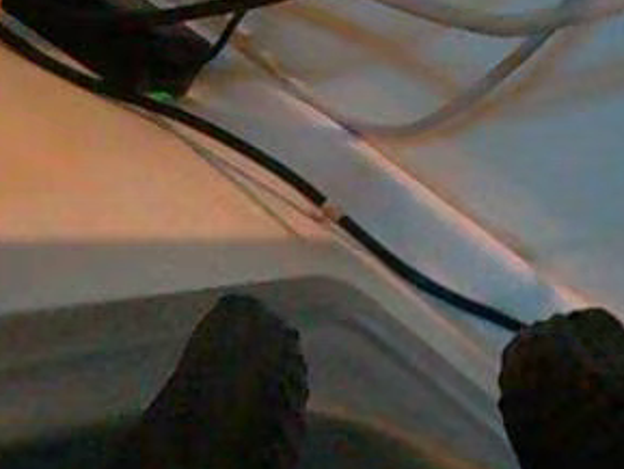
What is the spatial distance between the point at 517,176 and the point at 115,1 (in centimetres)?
20.5

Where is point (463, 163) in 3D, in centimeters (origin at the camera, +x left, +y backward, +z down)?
(-6.8, -38.3, -3.2)

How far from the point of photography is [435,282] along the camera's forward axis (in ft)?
1.228

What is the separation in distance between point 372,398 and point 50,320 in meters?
0.110

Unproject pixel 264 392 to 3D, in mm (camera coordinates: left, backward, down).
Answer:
(5, -83, 16)

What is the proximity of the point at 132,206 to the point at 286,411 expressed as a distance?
0.230 meters

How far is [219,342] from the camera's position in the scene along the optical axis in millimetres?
93

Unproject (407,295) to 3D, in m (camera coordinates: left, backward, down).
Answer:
(-0.041, -0.365, 0.026)

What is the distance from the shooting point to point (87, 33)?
404 millimetres

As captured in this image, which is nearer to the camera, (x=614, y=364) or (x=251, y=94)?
(x=614, y=364)

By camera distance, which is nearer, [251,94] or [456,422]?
[456,422]

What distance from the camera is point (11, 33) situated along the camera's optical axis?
387mm

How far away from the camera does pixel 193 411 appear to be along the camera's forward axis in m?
0.077

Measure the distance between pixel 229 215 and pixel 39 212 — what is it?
9.5 cm

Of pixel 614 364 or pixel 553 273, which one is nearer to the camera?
pixel 614 364

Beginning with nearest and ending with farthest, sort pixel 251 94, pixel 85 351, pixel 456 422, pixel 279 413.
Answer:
pixel 279 413 < pixel 85 351 < pixel 456 422 < pixel 251 94

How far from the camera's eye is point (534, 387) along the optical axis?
9.3 cm

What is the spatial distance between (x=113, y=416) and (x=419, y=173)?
22.7 cm

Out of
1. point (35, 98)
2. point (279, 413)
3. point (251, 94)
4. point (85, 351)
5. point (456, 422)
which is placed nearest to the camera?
point (279, 413)

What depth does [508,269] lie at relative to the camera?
369 millimetres

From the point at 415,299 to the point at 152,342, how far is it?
0.530ft

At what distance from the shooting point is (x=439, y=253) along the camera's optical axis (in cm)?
37.8

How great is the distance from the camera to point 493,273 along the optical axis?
0.370m
